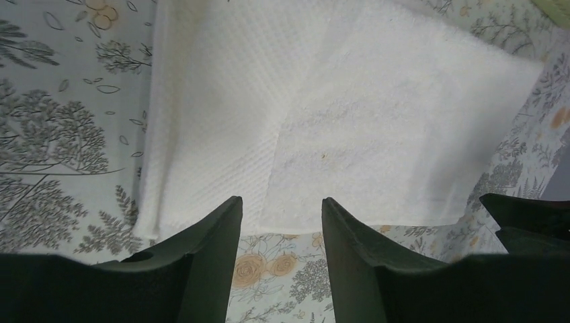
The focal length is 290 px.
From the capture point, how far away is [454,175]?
356 mm

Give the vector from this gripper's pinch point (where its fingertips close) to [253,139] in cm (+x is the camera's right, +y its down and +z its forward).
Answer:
(-2.2, -3.8, 6.6)

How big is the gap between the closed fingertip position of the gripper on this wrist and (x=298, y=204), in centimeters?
10.0

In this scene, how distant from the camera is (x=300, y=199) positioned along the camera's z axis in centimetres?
24.7

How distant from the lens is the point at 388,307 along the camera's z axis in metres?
0.056

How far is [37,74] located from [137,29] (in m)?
0.056

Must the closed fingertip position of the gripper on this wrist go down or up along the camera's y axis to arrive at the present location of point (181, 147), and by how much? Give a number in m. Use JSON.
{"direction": "up", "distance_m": 0.031}

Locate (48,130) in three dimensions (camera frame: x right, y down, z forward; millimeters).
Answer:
(-132, -18, 159)

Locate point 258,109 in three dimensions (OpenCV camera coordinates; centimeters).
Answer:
(-2.0, -3.9, 20.6)

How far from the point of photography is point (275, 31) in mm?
187

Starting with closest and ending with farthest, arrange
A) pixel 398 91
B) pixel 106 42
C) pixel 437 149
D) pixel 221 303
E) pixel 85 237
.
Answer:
pixel 221 303
pixel 106 42
pixel 85 237
pixel 398 91
pixel 437 149

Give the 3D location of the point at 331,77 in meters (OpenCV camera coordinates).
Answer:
(0.034, -0.065, 0.218)

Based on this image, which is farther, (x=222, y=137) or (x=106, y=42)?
(x=222, y=137)

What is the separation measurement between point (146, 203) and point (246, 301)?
15.1cm

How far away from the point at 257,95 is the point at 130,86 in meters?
0.079

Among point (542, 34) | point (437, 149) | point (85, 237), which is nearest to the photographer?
point (85, 237)

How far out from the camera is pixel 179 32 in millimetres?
172

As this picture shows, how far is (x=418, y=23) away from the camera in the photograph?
0.246 m

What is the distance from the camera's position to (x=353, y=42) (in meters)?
0.217

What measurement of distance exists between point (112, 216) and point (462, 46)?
0.335 metres

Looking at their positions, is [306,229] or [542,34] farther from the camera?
[542,34]

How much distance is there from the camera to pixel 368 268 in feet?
0.214

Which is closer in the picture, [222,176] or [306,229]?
[222,176]

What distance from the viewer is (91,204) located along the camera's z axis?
184 millimetres

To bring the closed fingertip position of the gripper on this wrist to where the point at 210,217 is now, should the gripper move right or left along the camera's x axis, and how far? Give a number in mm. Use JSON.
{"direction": "left", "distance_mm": 26}

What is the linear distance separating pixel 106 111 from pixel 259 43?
10.2cm
